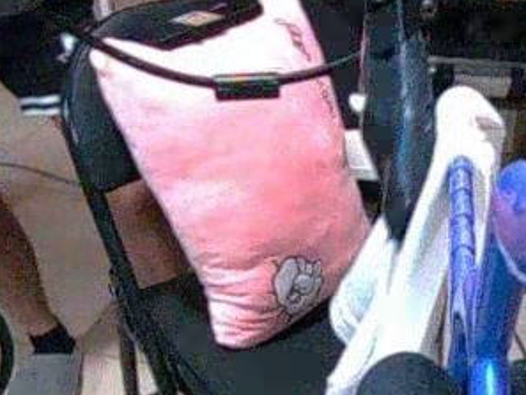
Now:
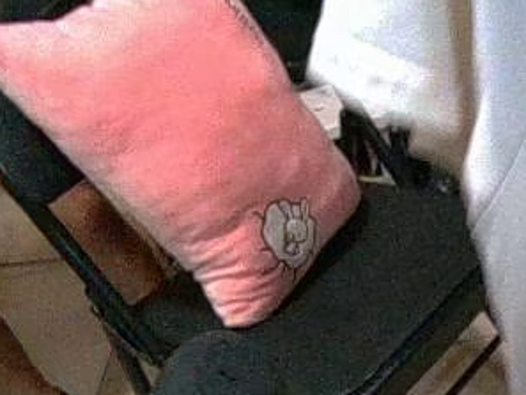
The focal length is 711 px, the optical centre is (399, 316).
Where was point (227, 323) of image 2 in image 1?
[218, 340]
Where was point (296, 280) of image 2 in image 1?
[288, 324]
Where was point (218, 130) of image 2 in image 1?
[267, 184]
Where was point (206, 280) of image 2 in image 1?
[212, 299]
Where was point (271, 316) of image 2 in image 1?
[256, 346]
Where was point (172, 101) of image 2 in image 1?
[237, 150]
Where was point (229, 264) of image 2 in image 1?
[236, 295]
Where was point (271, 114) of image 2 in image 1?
[318, 181]
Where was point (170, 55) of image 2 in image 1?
[250, 110]
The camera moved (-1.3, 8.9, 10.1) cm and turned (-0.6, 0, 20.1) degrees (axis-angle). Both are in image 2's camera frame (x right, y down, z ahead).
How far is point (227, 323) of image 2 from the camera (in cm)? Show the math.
Match in image 1: (218, 340)
Lens distortion: small
Without the rotation = (218, 340) rotated by (0.6, 0, -20.1) degrees = (236, 393)
Parallax in y = 393 - 323 = 70 px
Pixels from centre = 393 - 316 = 77 px
Depth = (focal length * move down - pixels from centre * move ahead) / parallax = (711 * 8.9 - 77 * 10.1) / 70 = (6327.9 - 777.7) / 70 = 5550.2 / 70 = 79.3 cm
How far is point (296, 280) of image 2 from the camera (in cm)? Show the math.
Match in image 1: (288, 324)
Lens distortion: small
Without the rotation = (288, 324) rotated by (0.6, 0, -20.1) degrees = (296, 354)
Parallax in y = 354 - 280 = 74 px
Pixels from centre = 354 - 316 = 38 px
Depth = (focal length * move down - pixels from centre * move ahead) / parallax = (711 * 8.9 - 38 * 10.1) / 74 = (6327.9 - 383.8) / 74 = 5944.1 / 74 = 80.3 cm
